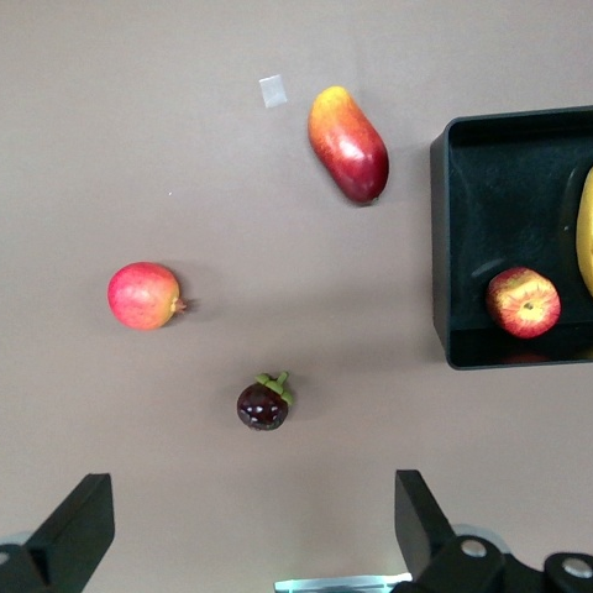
Q: With respect to the gripper, is the apple seen at (523, 299) located on the left or on the right? Tell me briefly.
A: Right, I think.
Q: Compute the depth of the apple seen at (523, 299) in camera coordinates. [centimeters] Tell me briefly.
A: 49.8 cm or so.
